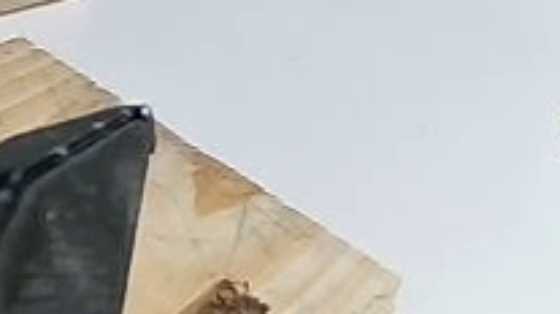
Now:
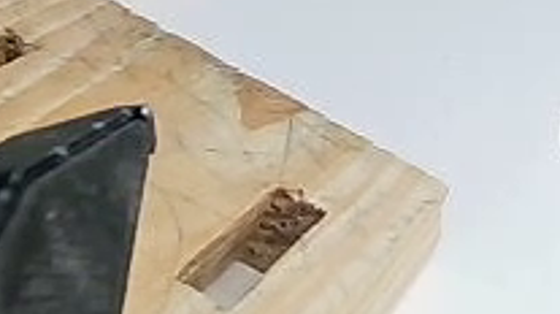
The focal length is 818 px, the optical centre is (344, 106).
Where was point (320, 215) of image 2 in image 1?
[263, 310]
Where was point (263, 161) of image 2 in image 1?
[211, 249]
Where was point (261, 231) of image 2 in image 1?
out of view
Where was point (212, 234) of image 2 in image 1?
out of view
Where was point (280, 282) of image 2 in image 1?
out of view
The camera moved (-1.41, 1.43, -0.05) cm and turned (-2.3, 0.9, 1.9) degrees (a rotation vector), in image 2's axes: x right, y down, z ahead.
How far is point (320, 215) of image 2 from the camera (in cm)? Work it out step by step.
In image 1: (263, 310)
Lens distortion: small
Without the rotation = (263, 310) rotated by (2.3, -0.9, -1.9) degrees = (257, 279)
Shift in y = 279 − 215 = 64 px
Pixels from centre = 279 − 106 = 173 px
Depth = (focal length × move down − pixels from centre × move ahead) ÷ shift = (818 × 1.43 − 173 × (-0.05)) ÷ 64 = (1169.74 − (-8.65)) ÷ 64 = 1178.39 ÷ 64 = 18.4 cm
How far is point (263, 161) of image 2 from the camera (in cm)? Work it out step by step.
In image 1: (211, 249)
Lens distortion: small
Without the rotation = (211, 249) rotated by (2.3, -0.9, -1.9) degrees = (203, 220)
Shift in x = 203 − 263 = -60 px
Pixels from centre = 203 − 344 = -141 px
Depth = (focal length × move right − pixels from centre × move ahead) ÷ shift = (818 × (-1.41) − (-141) × (-0.05)) ÷ (-60) = (-1153.38 − 7.05) ÷ (-60) = -1160.43 ÷ (-60) = 19.3 cm
